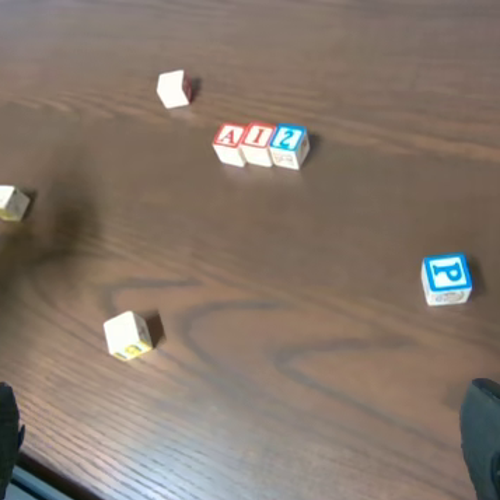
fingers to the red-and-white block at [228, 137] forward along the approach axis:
15.9in
